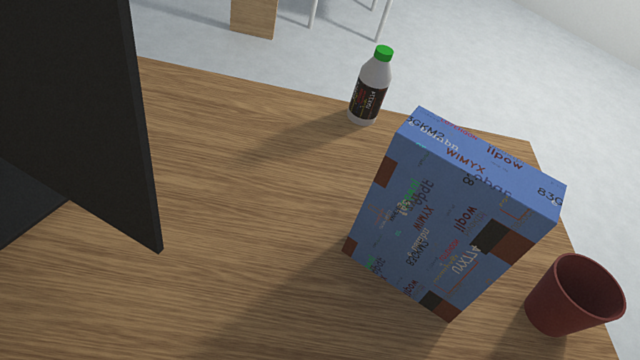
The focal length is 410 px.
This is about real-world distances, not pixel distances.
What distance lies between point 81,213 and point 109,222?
124mm

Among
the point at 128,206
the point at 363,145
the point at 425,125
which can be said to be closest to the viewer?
the point at 128,206

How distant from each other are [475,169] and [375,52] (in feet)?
1.123

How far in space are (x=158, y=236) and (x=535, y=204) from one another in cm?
34.8

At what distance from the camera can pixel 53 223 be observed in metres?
0.490

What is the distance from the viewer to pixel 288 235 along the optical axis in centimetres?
54.8

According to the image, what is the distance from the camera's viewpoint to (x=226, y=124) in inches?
26.18

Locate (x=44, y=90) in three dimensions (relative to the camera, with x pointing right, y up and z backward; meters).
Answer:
(-0.210, 0.068, -0.311)

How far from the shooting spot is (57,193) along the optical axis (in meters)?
0.506

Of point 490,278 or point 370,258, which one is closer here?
point 490,278

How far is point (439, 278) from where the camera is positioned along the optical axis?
0.473 metres

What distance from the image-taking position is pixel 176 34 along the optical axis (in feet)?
6.349

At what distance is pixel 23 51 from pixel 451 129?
1.206ft

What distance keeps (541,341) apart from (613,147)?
2.000 m

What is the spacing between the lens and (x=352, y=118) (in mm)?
734

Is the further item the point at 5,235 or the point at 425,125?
the point at 5,235

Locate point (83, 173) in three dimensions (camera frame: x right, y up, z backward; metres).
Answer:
(-0.214, 0.006, -0.370)

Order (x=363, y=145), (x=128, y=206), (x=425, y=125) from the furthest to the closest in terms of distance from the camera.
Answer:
(x=363, y=145) → (x=425, y=125) → (x=128, y=206)

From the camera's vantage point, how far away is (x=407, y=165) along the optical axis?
0.405 metres

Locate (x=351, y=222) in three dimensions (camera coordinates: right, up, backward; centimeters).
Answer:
(4.5, -6.1, -58.4)

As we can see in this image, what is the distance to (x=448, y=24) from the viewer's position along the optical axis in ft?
8.687

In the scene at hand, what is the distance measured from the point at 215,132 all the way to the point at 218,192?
4.85 inches
